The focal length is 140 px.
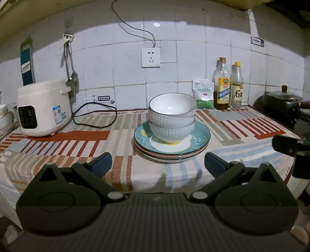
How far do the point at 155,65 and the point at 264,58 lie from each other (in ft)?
2.23

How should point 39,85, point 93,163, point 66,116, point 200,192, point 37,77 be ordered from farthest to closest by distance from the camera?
1. point 37,77
2. point 66,116
3. point 39,85
4. point 93,163
5. point 200,192

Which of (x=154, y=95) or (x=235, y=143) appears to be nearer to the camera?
(x=235, y=143)

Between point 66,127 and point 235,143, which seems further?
point 66,127

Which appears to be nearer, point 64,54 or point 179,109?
point 179,109

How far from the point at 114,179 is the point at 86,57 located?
0.57m

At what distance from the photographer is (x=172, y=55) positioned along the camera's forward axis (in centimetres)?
62.2

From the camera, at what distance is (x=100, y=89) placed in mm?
650

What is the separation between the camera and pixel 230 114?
610mm

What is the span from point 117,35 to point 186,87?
0.42 meters

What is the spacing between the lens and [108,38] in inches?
22.21

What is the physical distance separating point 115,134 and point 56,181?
1.377ft

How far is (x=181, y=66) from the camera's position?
0.65 metres

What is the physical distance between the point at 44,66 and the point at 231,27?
101.6cm

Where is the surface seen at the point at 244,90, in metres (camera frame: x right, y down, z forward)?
(0.506, -0.169, 0.717)

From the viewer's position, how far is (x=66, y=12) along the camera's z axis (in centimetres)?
47.0

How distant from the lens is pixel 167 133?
0.33 metres

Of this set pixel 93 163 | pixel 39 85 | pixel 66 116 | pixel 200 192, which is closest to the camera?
pixel 200 192

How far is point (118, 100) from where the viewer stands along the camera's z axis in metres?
0.68

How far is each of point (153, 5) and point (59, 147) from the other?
704 mm

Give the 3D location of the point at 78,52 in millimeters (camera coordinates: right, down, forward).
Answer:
(-374, -324, 568)

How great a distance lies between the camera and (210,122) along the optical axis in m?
0.53

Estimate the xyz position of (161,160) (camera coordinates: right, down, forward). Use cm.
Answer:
(1.1, 9.3, 31.8)
